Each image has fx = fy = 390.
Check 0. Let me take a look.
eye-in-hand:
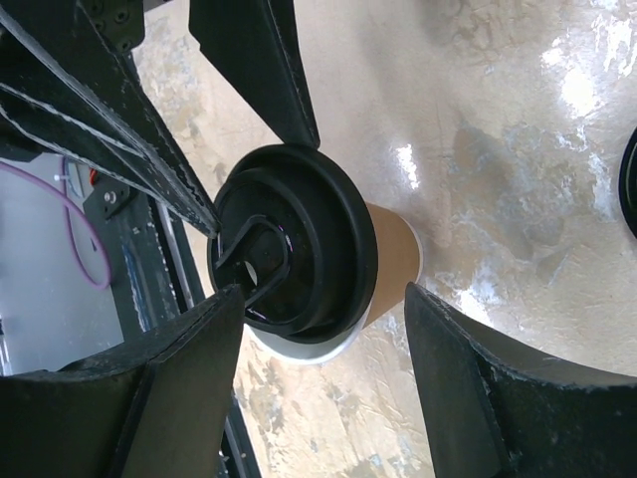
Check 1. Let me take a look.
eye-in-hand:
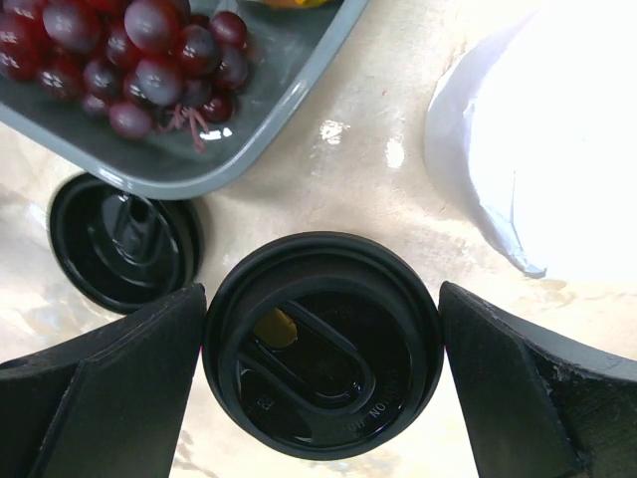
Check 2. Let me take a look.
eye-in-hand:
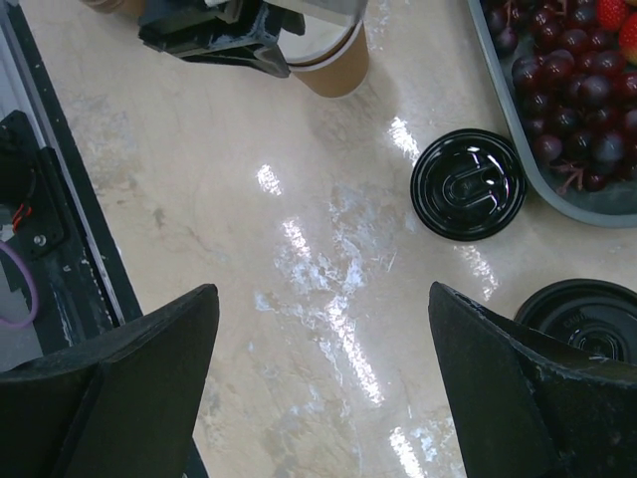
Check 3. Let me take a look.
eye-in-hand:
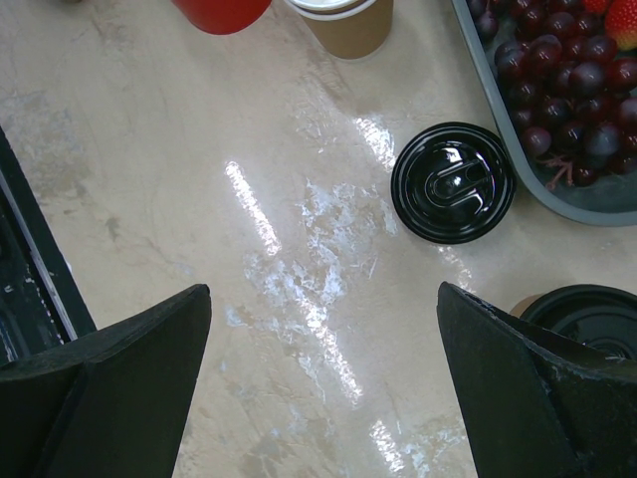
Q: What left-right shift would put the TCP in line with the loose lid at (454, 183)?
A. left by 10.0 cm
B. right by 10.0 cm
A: B. right by 10.0 cm
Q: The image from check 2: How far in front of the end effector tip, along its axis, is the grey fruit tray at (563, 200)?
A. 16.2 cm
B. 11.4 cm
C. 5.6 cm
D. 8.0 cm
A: B. 11.4 cm
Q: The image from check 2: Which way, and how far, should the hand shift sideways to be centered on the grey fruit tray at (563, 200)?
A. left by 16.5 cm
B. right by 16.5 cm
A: B. right by 16.5 cm
